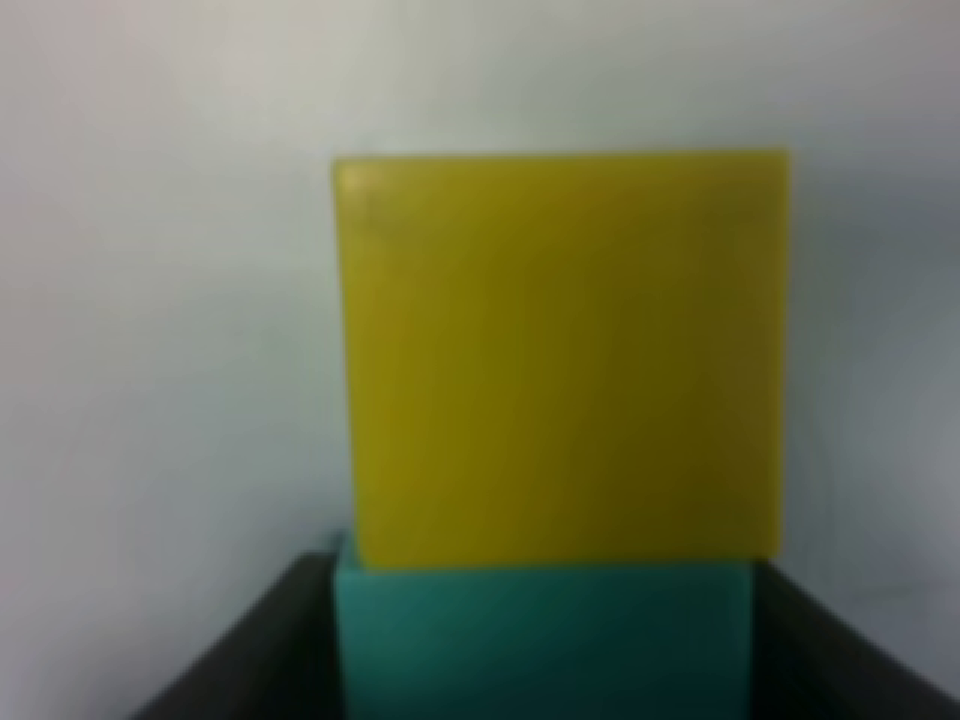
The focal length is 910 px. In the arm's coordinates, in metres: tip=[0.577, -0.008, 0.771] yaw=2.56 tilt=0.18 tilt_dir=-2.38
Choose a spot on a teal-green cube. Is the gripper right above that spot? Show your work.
Teal-green cube: pixel (540, 638)
Where the gripper would land: (502, 588)
Error right in the picture ≈ 0.001 m
Error up in the picture ≈ 0.006 m, after correcting for the viewing angle (in raw pixels, the point is below the landing spot)
Picture right, in the arm's axes = (cos(yaw), sin(yaw)) = (cos(2.56), sin(2.56)) = (-0.836, 0.549)
Picture up, in the arm's axes = (-sin(yaw), cos(yaw)) = (-0.549, -0.836)
Move = error right × picture right + error up × picture up = 0.001 × (-0.836, 0.549) + 0.006 × (-0.549, -0.836) = (-0.004, -0.004) m
Target = tip + move = (0.577, -0.008) + (-0.004, -0.004) = (0.573, -0.012) m
Distance to move = √((-0.004)² + (-0.004)²) = 0.006 m
Lined up (within 0.02 m)? 0.006 < 0.02, so yes
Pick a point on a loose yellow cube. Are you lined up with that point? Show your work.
Loose yellow cube: pixel (563, 353)
Where the gripper would land: (502, 588)
Error right in the picture ≈ 0.003 m
Error up in the picture ≈ 0.037 m
Picture right, in the arm's axes = (cos(yaw), sin(yaw)) = (cos(2.56), sin(2.56)) = (-0.836, 0.549)
Picture up, in the arm's axes = (-sin(yaw), cos(yaw)) = (-0.549, -0.836)
Move = error right × picture right + error up × picture up = 0.003 × (-0.836, 0.549) + 0.037 × (-0.549, -0.836) = (-0.023, -0.029) m
Target = tip + move = (0.577, -0.008) + (-0.023, -0.029) = (0.554, -0.037) m
Distance to move = √((-0.023)² + (-0.029)²) = 0.037 m
Lined up (within 0.02 m)? 0.037 ≥ 0.02, so no
